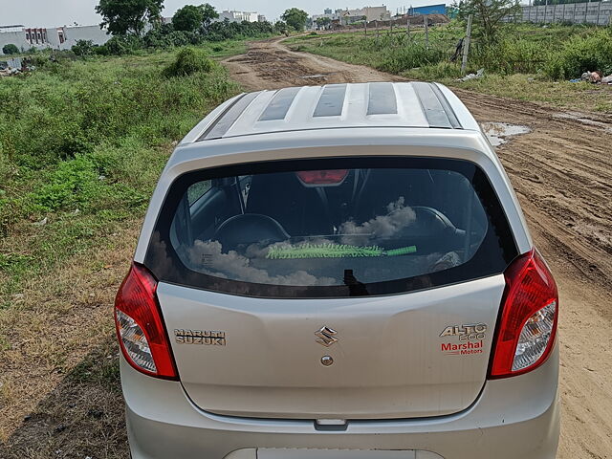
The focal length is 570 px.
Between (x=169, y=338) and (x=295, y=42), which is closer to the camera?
(x=169, y=338)

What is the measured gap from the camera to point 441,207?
79.7 inches

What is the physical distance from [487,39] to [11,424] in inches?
809

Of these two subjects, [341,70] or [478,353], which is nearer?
[478,353]

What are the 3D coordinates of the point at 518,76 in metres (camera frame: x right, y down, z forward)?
(6.26, -4.52, 16.83)

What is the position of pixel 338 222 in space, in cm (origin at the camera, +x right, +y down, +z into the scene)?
(12, -3, 202)

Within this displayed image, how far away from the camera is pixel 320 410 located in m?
1.88

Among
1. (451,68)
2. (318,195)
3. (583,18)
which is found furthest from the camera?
(583,18)

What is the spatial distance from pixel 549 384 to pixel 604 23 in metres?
43.2

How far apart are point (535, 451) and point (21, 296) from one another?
436 cm

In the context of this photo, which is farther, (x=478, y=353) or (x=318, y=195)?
(x=318, y=195)

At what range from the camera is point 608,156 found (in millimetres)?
8047

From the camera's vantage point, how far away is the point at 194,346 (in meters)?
1.89

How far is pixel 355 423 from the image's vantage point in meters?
1.87

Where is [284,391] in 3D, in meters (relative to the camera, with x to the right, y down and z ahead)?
(-0.07, 0.53, 1.88)

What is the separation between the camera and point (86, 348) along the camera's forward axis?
4020mm

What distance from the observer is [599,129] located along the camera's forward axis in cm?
977

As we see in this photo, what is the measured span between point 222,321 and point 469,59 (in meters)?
19.8

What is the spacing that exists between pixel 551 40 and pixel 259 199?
26.0 meters

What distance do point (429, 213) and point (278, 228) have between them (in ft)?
1.79

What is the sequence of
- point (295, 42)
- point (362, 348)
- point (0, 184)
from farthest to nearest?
point (295, 42)
point (0, 184)
point (362, 348)

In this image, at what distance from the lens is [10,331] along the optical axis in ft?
14.2

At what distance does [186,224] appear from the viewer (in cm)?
215
